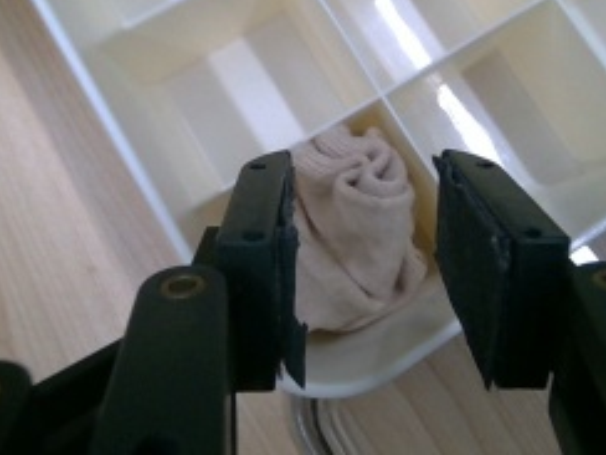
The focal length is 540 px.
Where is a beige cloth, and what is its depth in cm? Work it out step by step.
Pixel: (361, 264)
Endpoints: (358, 137), (362, 326)
Size in the image = sqrt((362 - 358)**2 + (326 - 137)**2) = 189 px
Actual size ~ 5.3 cm
Distance from the camera = focal length * actual size / size in the image = 540 * 5.3 / 189 = 15.1 cm
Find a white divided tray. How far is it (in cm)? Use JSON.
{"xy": [567, 16], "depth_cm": 16.6}
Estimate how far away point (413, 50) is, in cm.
21.1
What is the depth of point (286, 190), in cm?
9.2
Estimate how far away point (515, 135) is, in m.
0.208
